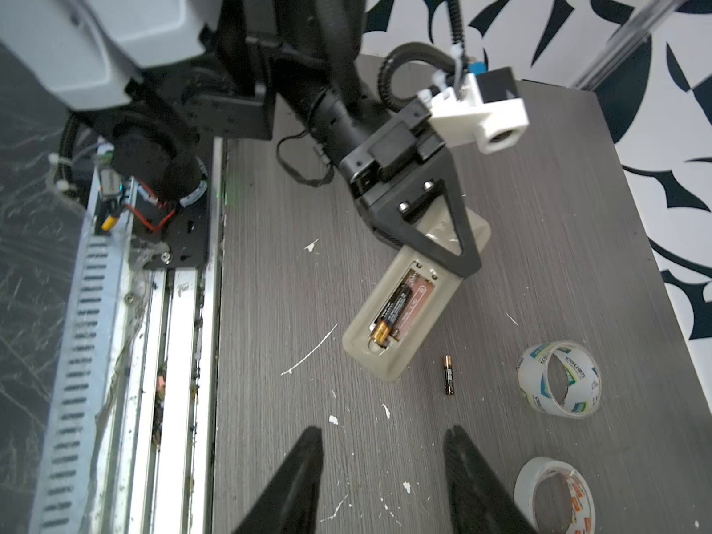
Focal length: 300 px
[request] A horizontal line sweeps down the photo from the top edge. Which of the loose battery @ [449, 374] or the white roll @ [528, 491] does it touch first?
Options: the white roll | the loose battery
[reply] the loose battery
[request] Using a camera frame where z increases straight out from the lens, is the z value of the remote @ [428, 314] larger than that of the loose battery @ [449, 374]?
Options: no | yes
[reply] no
[request] To keep the white roll @ [528, 491] from colliding with the seated battery @ [391, 309], which sideways direction in the image should it not be moved, left or right?
Options: right | left
[reply] left
[request] If a person has spotted the seated battery @ [391, 309], is looking leftward in the picture the right advice for finding the white roll @ [528, 491]?
Options: yes | no
[reply] no
